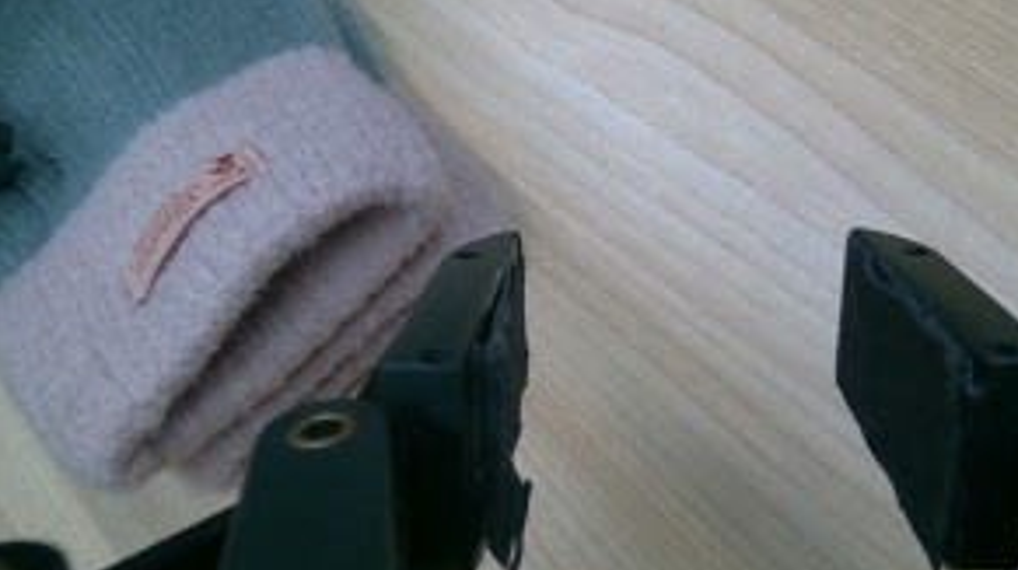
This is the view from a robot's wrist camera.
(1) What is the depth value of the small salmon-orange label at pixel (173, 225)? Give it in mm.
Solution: 129 millimeters.
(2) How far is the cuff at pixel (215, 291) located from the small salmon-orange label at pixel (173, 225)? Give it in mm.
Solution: 18 millimeters.
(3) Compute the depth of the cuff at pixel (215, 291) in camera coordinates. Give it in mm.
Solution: 121 millimeters.
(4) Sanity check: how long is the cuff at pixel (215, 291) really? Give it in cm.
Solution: 8.1 centimeters.
